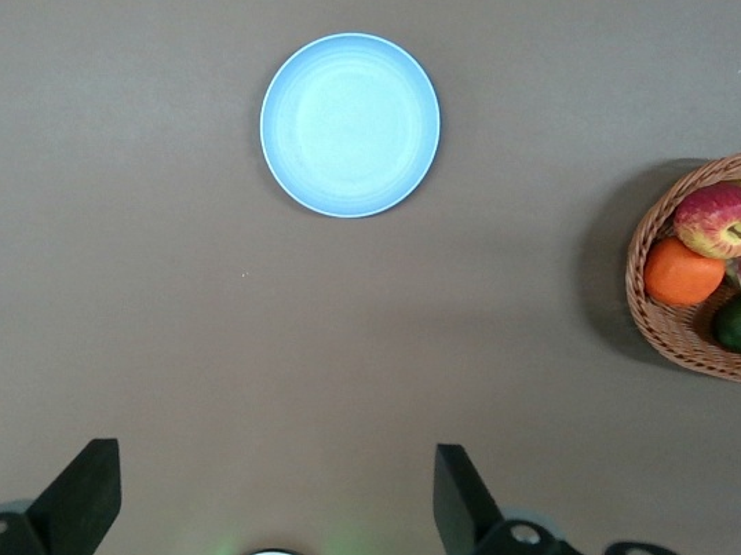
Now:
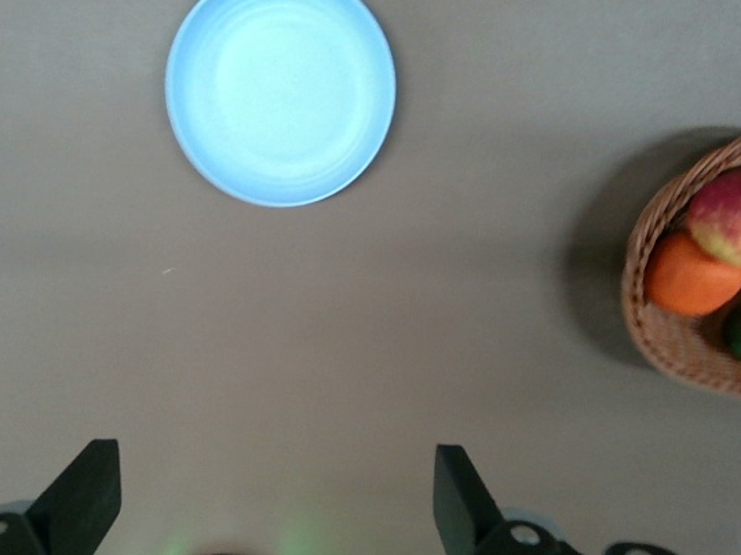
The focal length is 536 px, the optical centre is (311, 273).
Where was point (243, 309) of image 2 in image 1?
[306, 309]
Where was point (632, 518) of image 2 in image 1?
[648, 507]
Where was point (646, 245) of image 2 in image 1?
[643, 247]
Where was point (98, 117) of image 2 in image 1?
[197, 146]
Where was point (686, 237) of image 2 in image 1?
[674, 240]
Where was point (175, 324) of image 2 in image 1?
[247, 322]
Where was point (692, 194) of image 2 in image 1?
[676, 205]
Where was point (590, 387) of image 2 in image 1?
[603, 380]
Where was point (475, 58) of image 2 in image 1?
[500, 103]
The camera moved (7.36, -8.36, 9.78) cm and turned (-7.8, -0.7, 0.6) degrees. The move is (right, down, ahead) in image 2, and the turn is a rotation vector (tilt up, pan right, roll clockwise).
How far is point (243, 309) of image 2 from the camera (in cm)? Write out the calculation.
Same point in image 1: (306, 309)
Lens distortion: small
Corrected for the turn = (306, 309) rotated by (7.8, 0.7, -0.6) degrees = (313, 236)
Shift in y = 236 − 309 = -73 px
Pixels from centre = 236 − 273 = -37 px
Depth = (focal length × move down − pixels from centre × move ahead) / shift = (536 × (-8.36) − (-37) × 9.78) / (-73) = (-4480.96 − (-361.86)) / (-73) = -4119.1 / (-73) = 56.4 cm
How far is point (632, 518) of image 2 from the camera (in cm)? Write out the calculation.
Same point in image 1: (648, 507)
Lens distortion: small
Corrected for the turn = (648, 507) rotated by (7.8, 0.7, -0.6) degrees = (643, 423)
Shift in y = 423 − 518 = -95 px
Pixels from centre = 423 − 273 = 150 px
Depth = (focal length × move down − pixels from centre × move ahead) / shift = (536 × (-8.36) − 150 × 9.78) / (-95) = (-4480.96 − 1467) / (-95) = -5947.96 / (-95) = 62.6 cm
